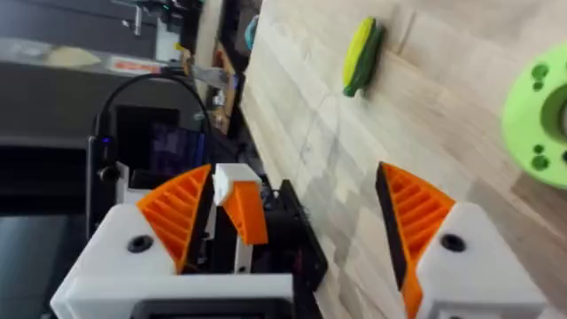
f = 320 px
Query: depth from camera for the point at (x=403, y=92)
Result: 347 mm
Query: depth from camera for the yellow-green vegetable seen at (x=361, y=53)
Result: 377 mm
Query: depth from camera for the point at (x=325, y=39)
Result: 506 mm
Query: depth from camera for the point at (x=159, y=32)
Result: 4031 mm
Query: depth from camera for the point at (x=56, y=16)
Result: 3615 mm
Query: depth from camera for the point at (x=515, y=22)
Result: 242 mm
